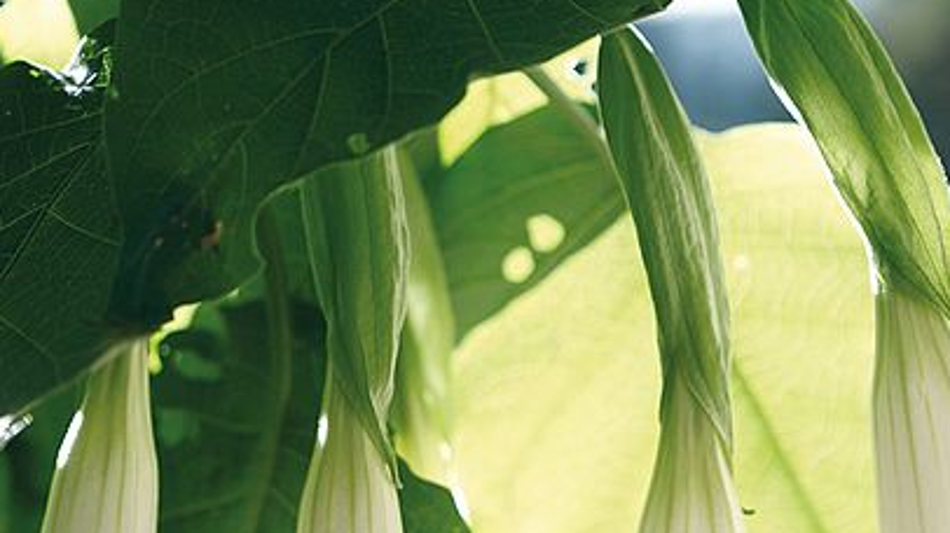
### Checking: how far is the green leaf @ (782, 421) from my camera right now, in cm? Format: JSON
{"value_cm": 110.8}

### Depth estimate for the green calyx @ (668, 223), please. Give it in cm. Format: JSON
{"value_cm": 81.7}

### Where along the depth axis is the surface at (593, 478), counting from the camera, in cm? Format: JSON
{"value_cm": 111.3}

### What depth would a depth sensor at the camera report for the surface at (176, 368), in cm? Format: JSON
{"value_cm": 101.5}

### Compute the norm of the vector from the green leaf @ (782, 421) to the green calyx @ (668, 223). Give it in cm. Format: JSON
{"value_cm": 30.1}

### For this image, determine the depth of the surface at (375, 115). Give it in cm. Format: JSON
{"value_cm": 67.1}

